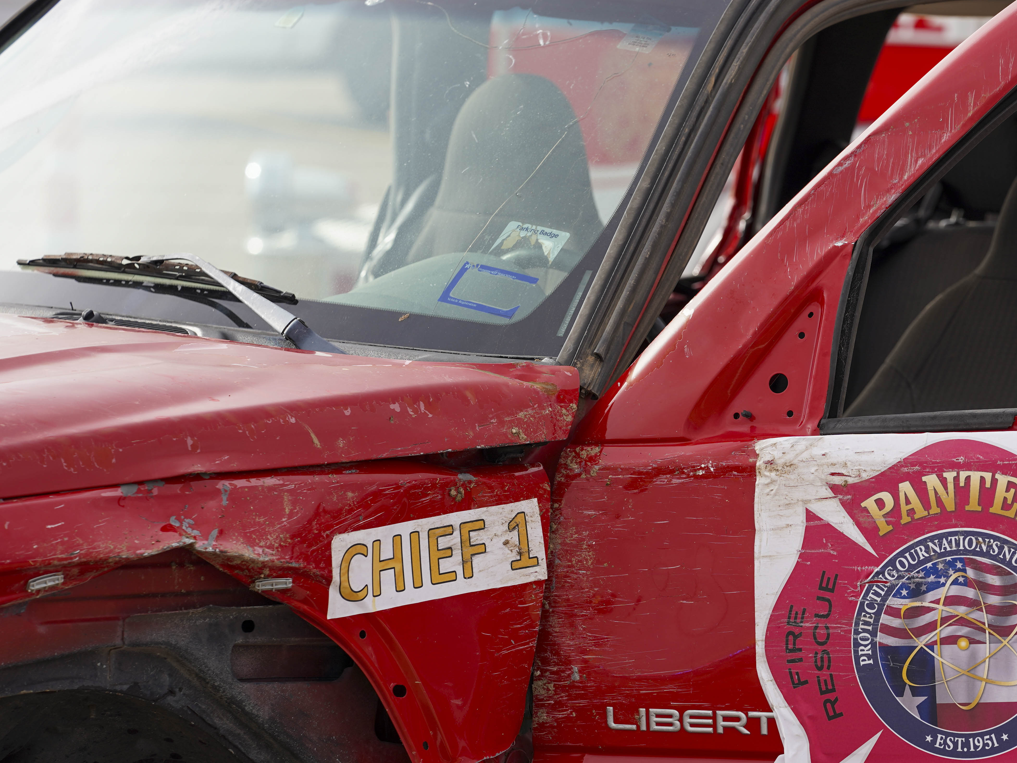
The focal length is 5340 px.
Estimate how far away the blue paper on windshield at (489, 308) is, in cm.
570.8
